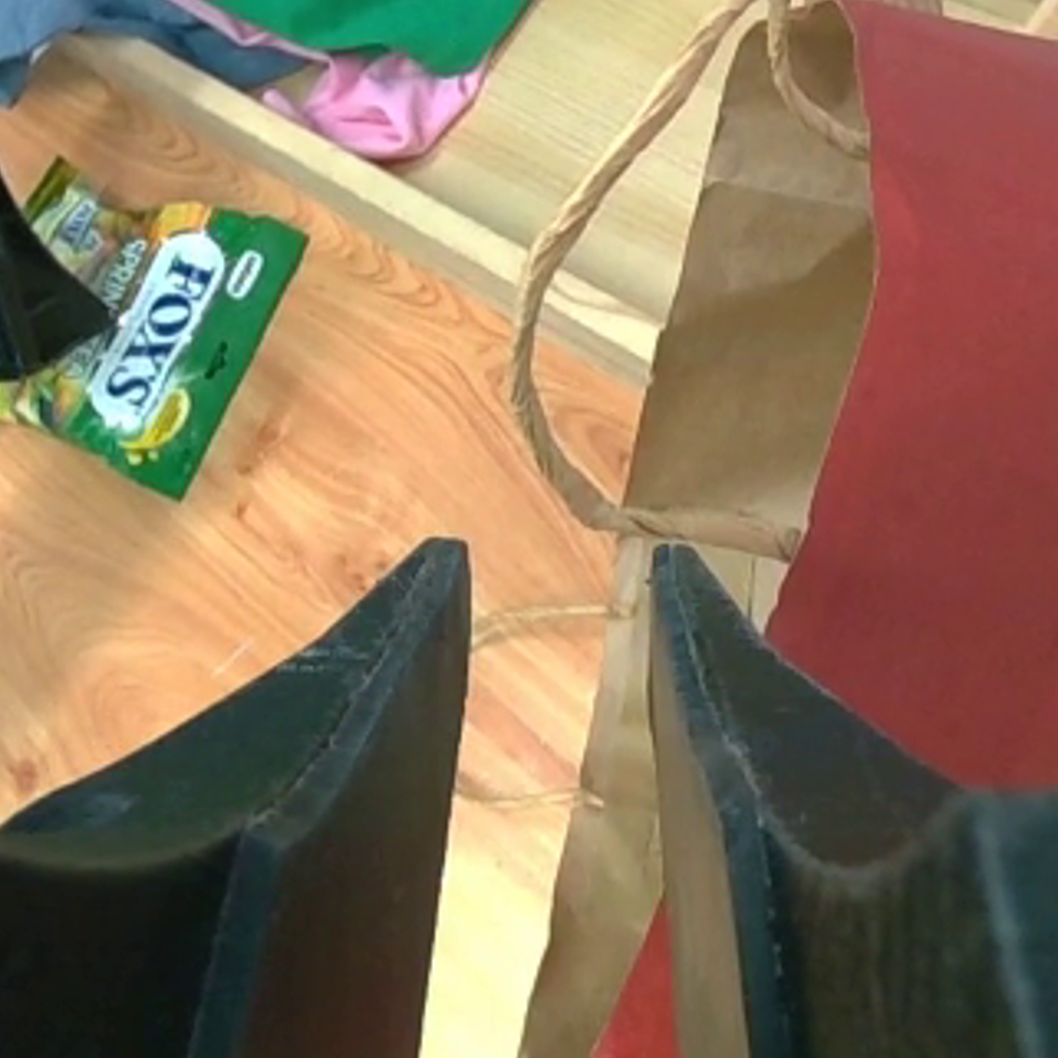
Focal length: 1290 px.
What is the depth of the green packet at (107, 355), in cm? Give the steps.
True size ≈ 12.2 cm
Edge pixels: (69, 442), (176, 204)
Size in the image = sqrt((176 - 69)^2 + (442 - 204)^2) = 261 px
Distance from the camera = focal length * true size / size in the image = 1290 * 12.2 / 261 = 60.3 cm
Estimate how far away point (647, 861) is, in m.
0.410
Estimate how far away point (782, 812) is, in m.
0.074
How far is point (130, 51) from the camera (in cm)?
64.0
